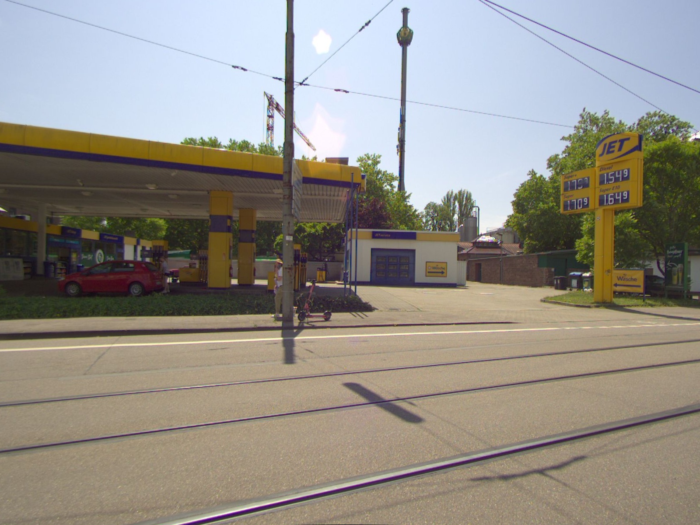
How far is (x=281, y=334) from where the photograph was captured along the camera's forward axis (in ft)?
31.1

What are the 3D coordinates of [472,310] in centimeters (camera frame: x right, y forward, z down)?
(469, 1644, 178)

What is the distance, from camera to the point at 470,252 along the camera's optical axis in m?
62.5

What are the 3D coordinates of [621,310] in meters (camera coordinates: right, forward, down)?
(11.57, 18.41, 1.99)

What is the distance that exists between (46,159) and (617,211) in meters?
28.4

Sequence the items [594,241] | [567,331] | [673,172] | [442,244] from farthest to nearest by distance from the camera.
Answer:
1. [442,244]
2. [673,172]
3. [594,241]
4. [567,331]

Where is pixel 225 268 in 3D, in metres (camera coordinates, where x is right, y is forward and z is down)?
(-5.91, 20.38, 0.29)

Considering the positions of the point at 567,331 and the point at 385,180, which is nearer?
the point at 567,331

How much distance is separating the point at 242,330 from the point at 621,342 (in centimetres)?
863

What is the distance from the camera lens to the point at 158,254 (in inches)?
768

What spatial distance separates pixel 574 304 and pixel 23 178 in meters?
26.1

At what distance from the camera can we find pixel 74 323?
9.93 m

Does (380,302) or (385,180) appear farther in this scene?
(385,180)

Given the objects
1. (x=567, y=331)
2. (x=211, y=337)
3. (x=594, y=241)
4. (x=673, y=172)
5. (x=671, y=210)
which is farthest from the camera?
(x=671, y=210)

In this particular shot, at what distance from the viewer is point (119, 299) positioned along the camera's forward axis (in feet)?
42.1

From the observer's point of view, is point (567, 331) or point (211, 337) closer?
point (211, 337)

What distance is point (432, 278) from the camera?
36.6 m

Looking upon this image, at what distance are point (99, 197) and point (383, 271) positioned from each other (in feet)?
70.0

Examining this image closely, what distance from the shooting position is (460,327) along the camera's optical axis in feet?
38.1

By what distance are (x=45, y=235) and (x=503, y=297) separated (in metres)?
29.3

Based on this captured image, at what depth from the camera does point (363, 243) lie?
119 feet

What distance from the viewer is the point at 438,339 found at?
9004 mm

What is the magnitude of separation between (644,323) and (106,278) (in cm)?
1988
